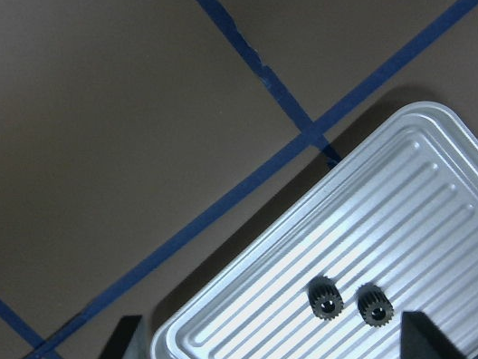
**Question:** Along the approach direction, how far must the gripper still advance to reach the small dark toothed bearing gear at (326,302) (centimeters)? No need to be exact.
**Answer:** 12cm ahead.

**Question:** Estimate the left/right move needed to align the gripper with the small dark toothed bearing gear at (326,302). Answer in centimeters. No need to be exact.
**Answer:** I'd say 5cm right.

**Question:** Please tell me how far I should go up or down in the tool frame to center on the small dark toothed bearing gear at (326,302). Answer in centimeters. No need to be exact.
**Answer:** Go 5cm down.

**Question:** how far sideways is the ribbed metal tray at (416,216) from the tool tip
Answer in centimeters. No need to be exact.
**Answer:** For the ribbed metal tray at (416,216): 11cm right.

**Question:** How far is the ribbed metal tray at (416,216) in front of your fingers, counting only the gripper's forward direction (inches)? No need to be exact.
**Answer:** Still 5in.

